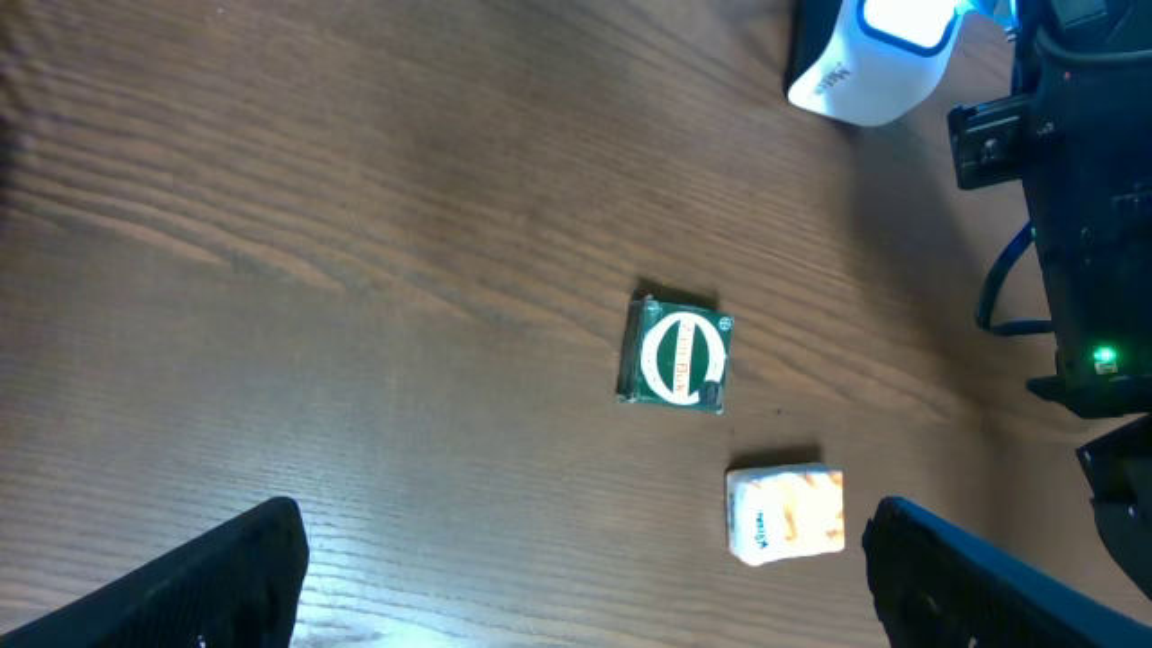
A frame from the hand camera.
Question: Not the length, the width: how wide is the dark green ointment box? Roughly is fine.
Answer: Approximately 7 cm

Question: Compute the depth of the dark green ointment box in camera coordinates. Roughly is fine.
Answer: Approximately 36 cm

